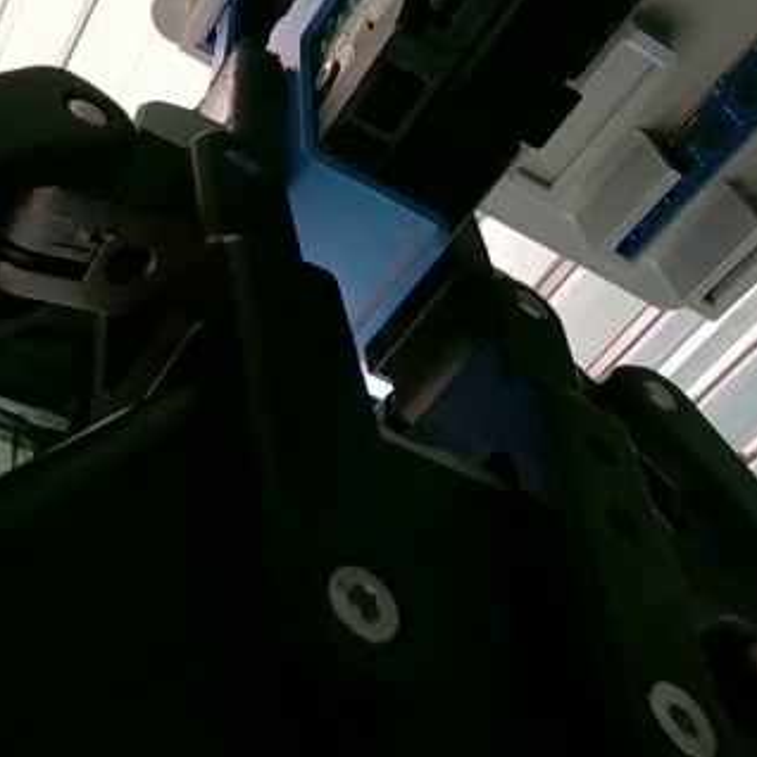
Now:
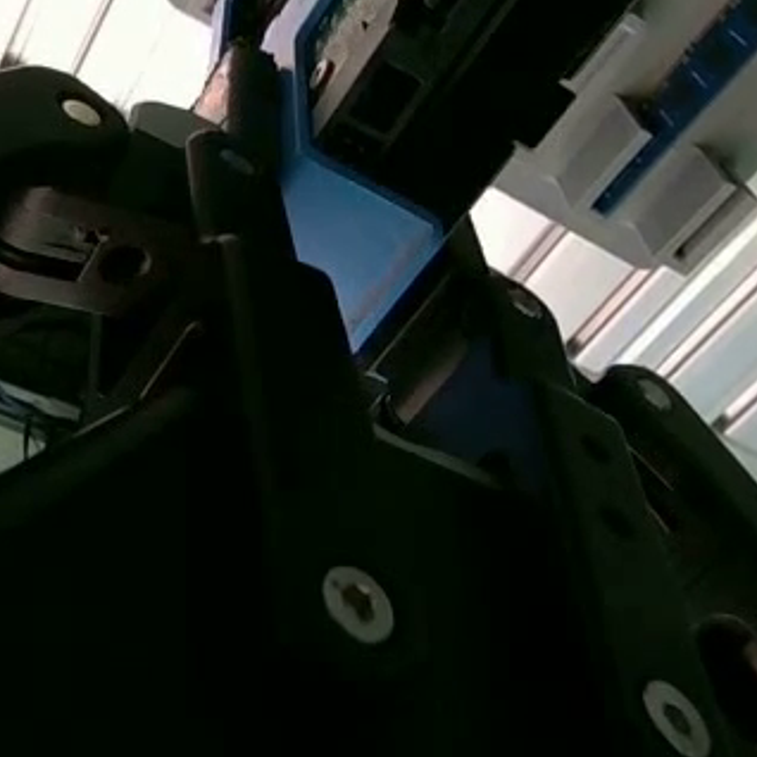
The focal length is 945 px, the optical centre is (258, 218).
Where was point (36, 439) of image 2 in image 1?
[25, 448]
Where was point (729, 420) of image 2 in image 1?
[749, 459]
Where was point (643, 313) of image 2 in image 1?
[662, 346]
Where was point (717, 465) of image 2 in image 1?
on the gripper
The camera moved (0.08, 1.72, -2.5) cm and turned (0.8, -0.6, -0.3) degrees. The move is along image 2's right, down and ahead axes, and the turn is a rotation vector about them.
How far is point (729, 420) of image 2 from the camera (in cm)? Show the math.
In image 1: (749, 459)
Lens distortion: small
Without the rotation = (749, 459) rotated by (-0.8, 0.6, 0.3) degrees = (762, 477)
Shift in y = 477 - 420 = 57 px
Pixels from centre = 477 - 218 = 259 px
Depth = (focal length · move down - pixels from centre · move ahead) / shift = (945 · 1.72 - 259 · (-2.5)) / 57 = (1625.4 - (-647.5)) / 57 = 2272.9 / 57 = 39.9 cm
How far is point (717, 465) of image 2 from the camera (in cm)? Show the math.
In image 1: it moves with the camera, so can't triangulate
Depth ≈ 10.9 cm
